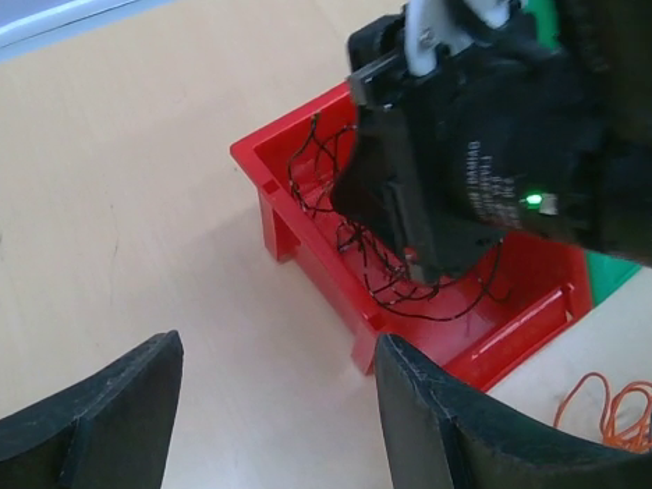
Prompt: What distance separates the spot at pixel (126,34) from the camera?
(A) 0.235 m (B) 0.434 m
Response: (B) 0.434 m

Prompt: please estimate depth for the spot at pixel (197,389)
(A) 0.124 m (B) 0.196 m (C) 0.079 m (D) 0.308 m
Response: (D) 0.308 m

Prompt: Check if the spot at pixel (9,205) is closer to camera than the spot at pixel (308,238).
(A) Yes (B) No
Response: (B) No

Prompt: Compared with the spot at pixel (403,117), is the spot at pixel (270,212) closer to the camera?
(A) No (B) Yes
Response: (A) No

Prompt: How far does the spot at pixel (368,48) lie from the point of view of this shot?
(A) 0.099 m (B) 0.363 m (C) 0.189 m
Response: (C) 0.189 m

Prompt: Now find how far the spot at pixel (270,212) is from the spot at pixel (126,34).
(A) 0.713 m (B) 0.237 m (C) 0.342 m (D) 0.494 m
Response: (B) 0.237 m

